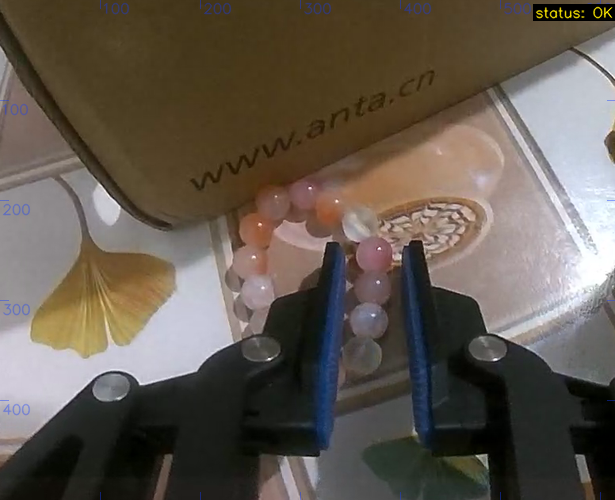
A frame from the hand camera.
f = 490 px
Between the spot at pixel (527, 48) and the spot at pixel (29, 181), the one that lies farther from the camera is the spot at pixel (29, 181).
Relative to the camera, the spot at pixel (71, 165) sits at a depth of 6 inches.
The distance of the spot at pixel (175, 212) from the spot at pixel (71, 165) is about 2 inches.
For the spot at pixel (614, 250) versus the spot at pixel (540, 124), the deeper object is the spot at pixel (540, 124).
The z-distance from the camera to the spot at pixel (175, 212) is 5 inches.
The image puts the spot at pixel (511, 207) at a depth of 5 inches.
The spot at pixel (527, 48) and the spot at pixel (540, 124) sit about 1 inch from each other.
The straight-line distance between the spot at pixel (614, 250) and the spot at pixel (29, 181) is 8 inches.
